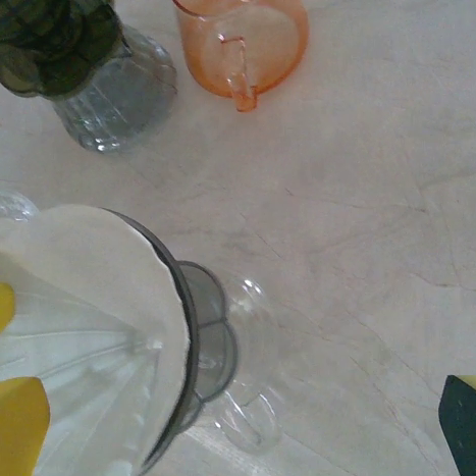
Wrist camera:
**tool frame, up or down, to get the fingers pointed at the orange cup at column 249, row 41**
up

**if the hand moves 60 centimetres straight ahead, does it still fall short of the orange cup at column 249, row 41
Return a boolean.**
false

